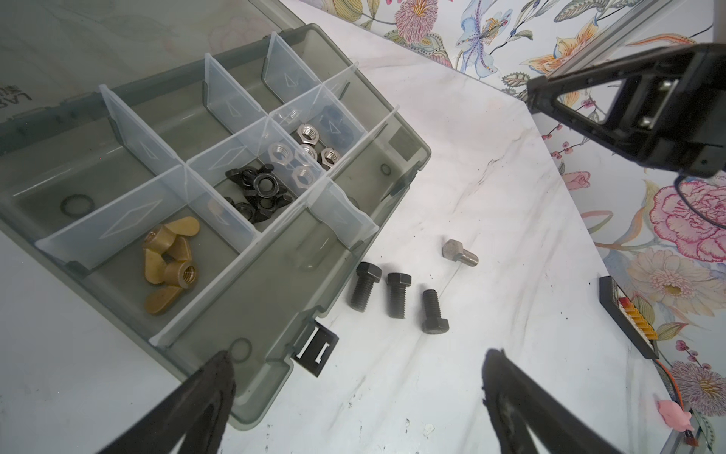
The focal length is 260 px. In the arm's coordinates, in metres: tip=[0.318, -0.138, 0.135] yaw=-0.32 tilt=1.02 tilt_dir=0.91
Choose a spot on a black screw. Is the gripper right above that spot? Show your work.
Black screw: at (369, 273)
Where the gripper would land: (295, 364)
Gap right in the picture ≈ 0.069 m
Gap up in the picture ≈ 0.068 m
Picture right, in the arm's axes = (cos(yaw), sin(yaw)) = (cos(-0.32), sin(-0.32)) = (0.949, -0.315)
Picture up, in the arm's axes = (-sin(yaw), cos(yaw)) = (0.315, 0.949)
Move = gap right × picture right + gap up × picture up = 0.069 × (0.949, -0.315) + 0.068 × (0.315, 0.949) = (0.087, 0.043) m
Target = tip + move = (0.318, -0.138) + (0.087, 0.043) = (0.405, -0.095) m
Distance to move = √(0.087² + 0.043²) = 0.097 m
Lined up (within 0.02 m)? 0.097 ≥ 0.02, so no
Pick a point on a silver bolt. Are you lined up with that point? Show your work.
Silver bolt: at (455, 252)
Where the gripper would land: (295, 364)
Gap right in the picture ≈ 0.196 m
Gap up in the picture ≈ 0.109 m
Picture right, in the arm's axes = (cos(yaw), sin(yaw)) = (cos(-0.32), sin(-0.32)) = (0.949, -0.315)
Picture up, in the arm's axes = (-sin(yaw), cos(yaw)) = (0.315, 0.949)
Move = gap right × picture right + gap up × picture up = 0.196 × (0.949, -0.315) + 0.109 × (0.315, 0.949) = (0.220, 0.042) m
Target = tip + move = (0.318, -0.138) + (0.220, 0.042) = (0.538, -0.096) m
Distance to move = √(0.220² + 0.042²) = 0.224 m
Lined up (within 0.02 m)? 0.224 ≥ 0.02, so no
